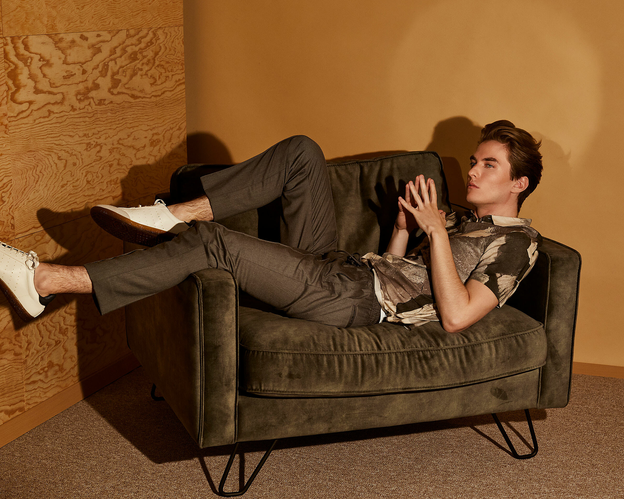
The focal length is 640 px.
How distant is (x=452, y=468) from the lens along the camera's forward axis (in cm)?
206

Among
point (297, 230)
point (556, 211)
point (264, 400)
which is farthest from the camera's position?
point (556, 211)

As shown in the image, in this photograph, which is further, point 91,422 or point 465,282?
point 91,422

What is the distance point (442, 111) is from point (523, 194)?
713mm

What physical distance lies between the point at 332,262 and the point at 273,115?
119cm

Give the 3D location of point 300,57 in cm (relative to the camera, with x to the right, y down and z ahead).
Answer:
(-5, -84, 285)

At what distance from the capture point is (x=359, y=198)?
2.41 metres

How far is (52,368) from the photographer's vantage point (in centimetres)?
233

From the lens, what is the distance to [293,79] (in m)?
2.88

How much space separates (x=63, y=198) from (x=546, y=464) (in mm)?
1884

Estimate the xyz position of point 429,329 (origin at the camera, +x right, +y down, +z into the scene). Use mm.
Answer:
(345, 236, 1882)

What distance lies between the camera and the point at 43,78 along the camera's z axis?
2.18 m

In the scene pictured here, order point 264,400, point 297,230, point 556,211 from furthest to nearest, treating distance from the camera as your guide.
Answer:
point 556,211
point 297,230
point 264,400

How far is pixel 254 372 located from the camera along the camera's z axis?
5.62 feet

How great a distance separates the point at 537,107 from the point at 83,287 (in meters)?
1.92

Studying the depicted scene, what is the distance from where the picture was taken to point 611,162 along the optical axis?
8.54ft

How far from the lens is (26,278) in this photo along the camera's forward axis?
5.44ft

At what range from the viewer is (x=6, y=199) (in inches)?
81.6

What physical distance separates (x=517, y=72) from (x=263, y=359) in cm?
168

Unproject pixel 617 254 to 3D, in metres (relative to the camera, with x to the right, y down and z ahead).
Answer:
(1.27, 0.02, 2.68)

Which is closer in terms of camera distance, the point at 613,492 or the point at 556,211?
the point at 613,492

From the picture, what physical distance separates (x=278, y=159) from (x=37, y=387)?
1.17 m

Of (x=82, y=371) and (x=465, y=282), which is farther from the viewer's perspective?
(x=82, y=371)
